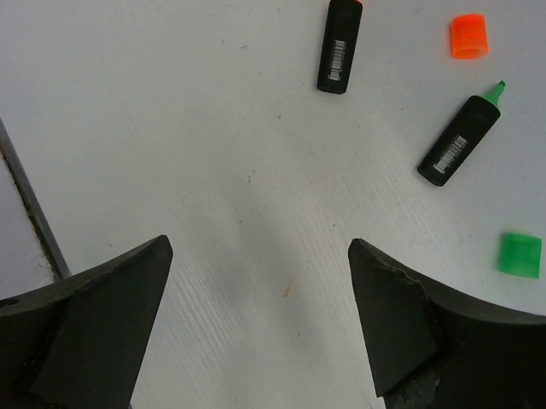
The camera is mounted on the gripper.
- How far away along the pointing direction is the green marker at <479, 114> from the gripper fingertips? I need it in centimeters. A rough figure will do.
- 14 cm
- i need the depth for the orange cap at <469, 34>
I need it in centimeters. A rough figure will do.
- 27 cm
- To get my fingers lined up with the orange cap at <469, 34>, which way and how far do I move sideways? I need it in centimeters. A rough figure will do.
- right by 16 cm
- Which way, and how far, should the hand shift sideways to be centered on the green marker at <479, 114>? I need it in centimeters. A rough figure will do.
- right by 16 cm
